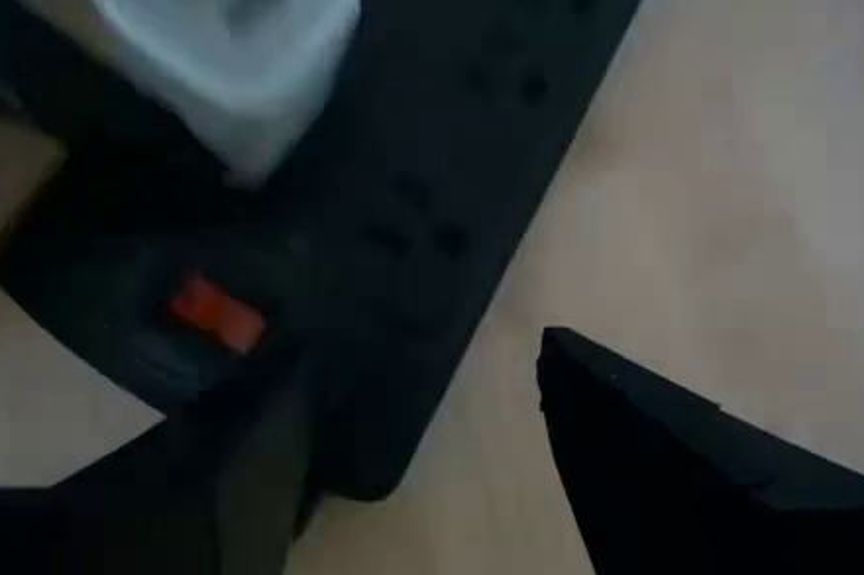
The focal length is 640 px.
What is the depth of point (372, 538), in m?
0.134
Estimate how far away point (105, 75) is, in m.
0.108
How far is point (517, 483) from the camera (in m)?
0.140
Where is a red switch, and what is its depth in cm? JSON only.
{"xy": [211, 314], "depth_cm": 13.4}
